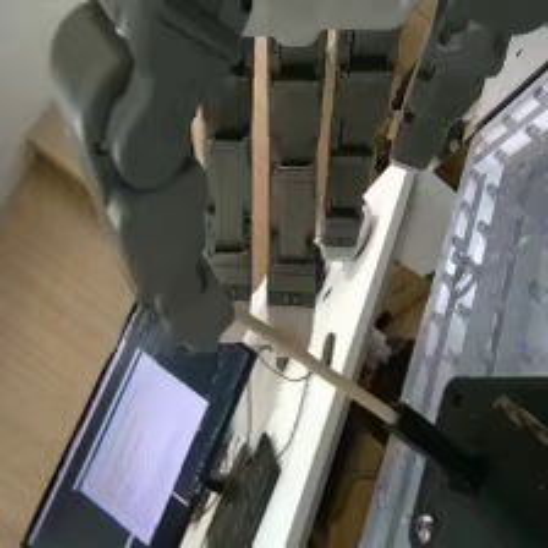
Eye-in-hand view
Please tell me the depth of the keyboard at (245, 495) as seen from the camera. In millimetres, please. 683 millimeters
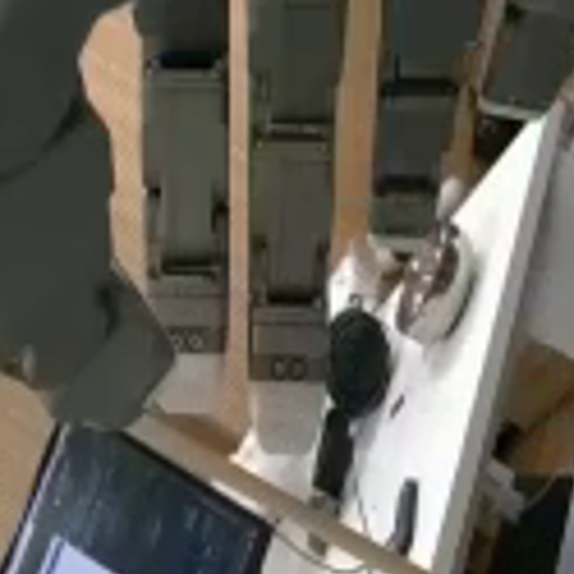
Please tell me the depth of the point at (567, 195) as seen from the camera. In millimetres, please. 676 millimeters
